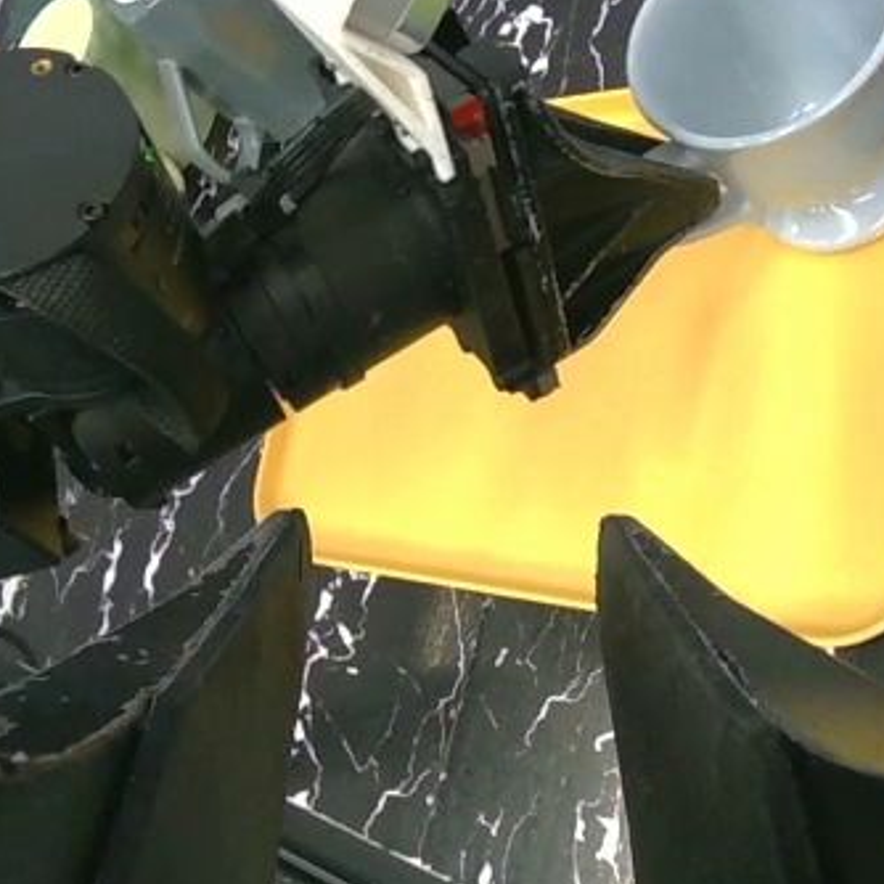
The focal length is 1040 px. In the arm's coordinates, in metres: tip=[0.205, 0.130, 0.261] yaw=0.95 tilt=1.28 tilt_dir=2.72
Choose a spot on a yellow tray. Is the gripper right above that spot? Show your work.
Yellow tray: pixel (755, 411)
Spot straight below the gripper: (876, 674)
Error right in the picture ≈ -0.029 m
Error up in the picture ≈ 0.097 m
Picture right, in the arm's axes = (cos(yaw), sin(yaw)) = (cos(0.95), sin(0.95)) = (0.582, 0.813)
Picture up, in the arm's axes = (-sin(yaw), cos(yaw)) = (-0.813, 0.582)
Move = error right × picture right + error up × picture up = -0.029 × (0.582, 0.813) + 0.097 × (-0.813, 0.582) = (-0.096, 0.033) m
Goal = tip + move = (0.205, 0.130) + (-0.096, 0.033) = (0.109, 0.163) m
Length of the move = √((-0.096)² + 0.033²) = 0.102 m
Lined up (within 0.02 m)? 0.102 ≥ 0.02, so no
